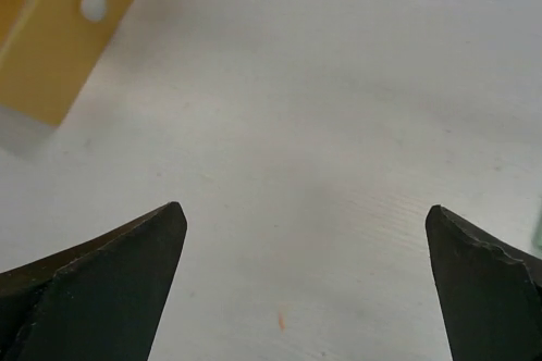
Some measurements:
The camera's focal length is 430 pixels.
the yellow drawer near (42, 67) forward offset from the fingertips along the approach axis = 161 millimetres
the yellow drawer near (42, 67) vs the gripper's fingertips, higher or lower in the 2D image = higher
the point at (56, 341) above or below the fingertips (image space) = below
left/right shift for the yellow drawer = left 192 millimetres
